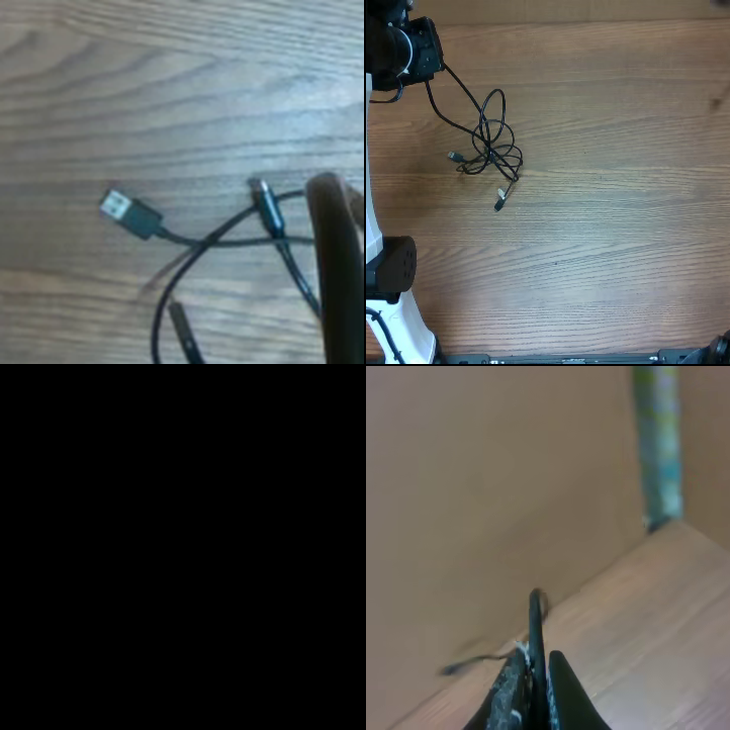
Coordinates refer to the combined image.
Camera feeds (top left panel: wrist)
the plug @ (131, 216) depth from viewpoint: 42 cm.
the surface at (190, 324) z distance from camera: 43 cm.
the surface at (93, 88) camera range: 42 cm.
lens-to-surface at (24, 272) distance: 42 cm.
point-to-point distance the surface at (272, 147)–the plug @ (131, 216): 8 cm.
